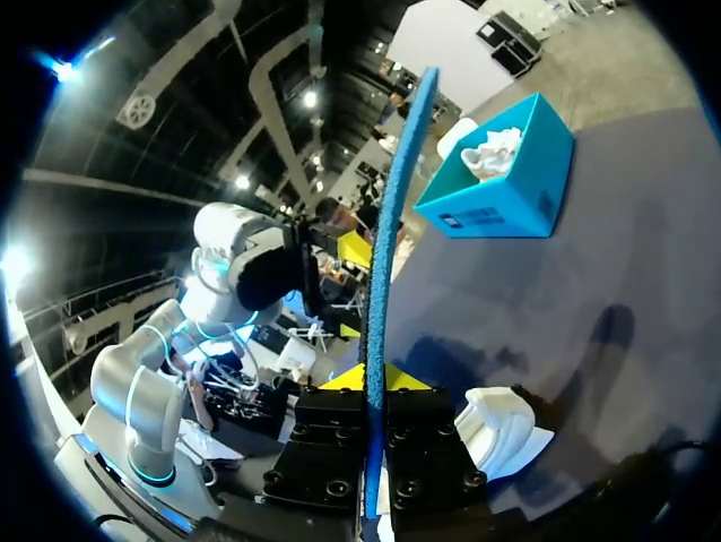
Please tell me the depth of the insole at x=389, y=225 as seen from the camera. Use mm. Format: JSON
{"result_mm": 81}
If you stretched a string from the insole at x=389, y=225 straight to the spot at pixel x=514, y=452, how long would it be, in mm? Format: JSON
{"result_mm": 252}
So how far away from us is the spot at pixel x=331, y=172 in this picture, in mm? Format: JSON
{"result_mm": 7276}
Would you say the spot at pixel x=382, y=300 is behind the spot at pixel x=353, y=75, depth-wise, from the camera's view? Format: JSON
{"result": false}
